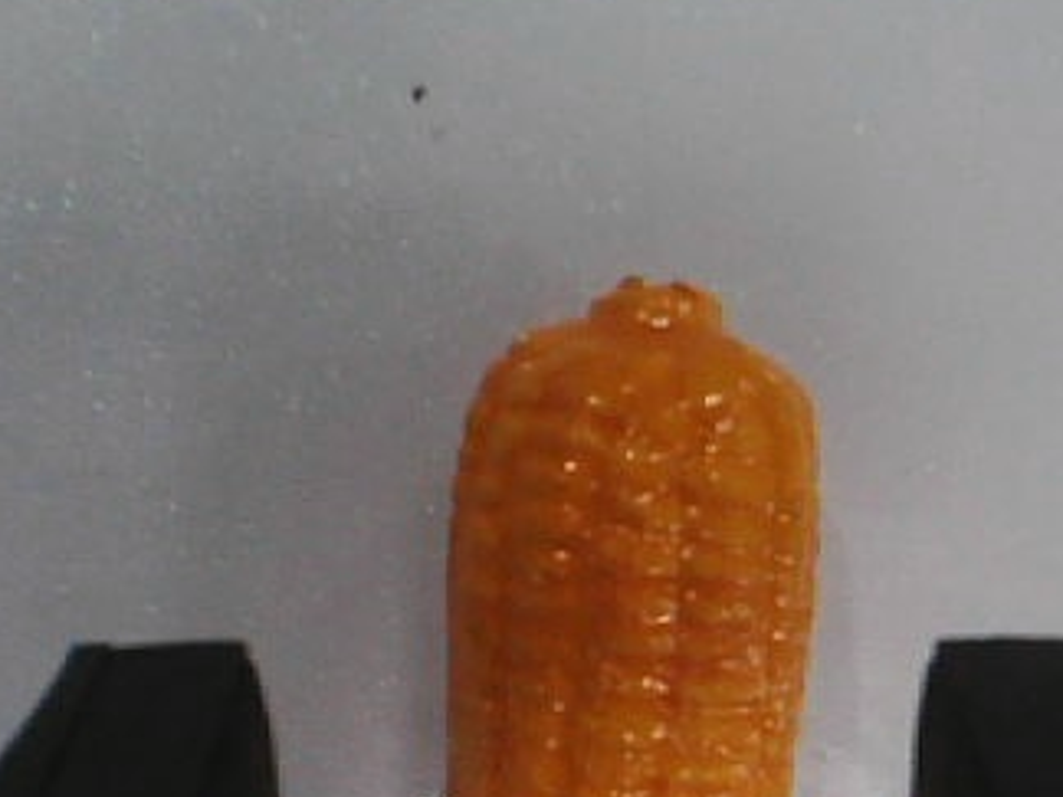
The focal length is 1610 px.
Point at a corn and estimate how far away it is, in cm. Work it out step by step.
Pixel: (634, 549)
Edges: (450, 714), (794, 729)
Span in pixels = √((794 - 450)² + (729 - 714)²) = 344 px
True span ≈ 3.9 cm
Depth = focal length × true span / span in pixels = 1610 × 3.9 / 344 = 18.3 cm
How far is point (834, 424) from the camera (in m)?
0.224
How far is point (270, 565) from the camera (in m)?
0.220
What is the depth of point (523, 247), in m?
0.225
